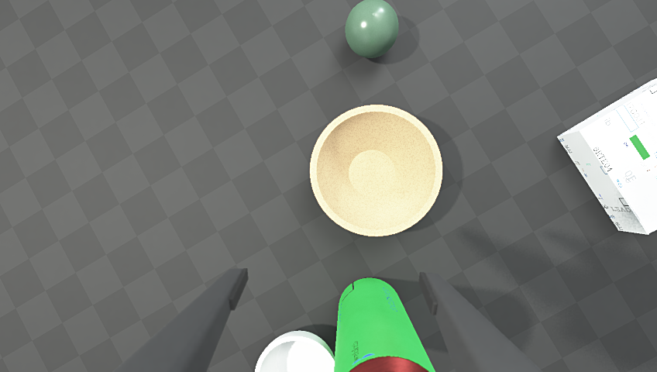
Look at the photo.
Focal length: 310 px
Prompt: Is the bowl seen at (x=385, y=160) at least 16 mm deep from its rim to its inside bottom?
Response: yes

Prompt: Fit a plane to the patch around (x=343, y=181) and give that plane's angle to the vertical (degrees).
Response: approximately 43 deg

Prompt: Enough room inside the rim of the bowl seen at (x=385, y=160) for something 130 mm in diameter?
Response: no

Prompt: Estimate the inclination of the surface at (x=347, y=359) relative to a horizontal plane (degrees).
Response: approximately 90 deg

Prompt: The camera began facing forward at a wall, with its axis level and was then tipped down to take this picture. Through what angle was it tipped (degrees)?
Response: approximately 86 deg

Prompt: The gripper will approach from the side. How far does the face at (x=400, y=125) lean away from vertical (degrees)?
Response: approximately 32 deg

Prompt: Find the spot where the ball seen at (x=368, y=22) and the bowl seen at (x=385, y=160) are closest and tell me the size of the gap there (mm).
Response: approximately 46 mm

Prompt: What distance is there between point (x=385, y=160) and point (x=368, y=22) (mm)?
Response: approximately 107 mm

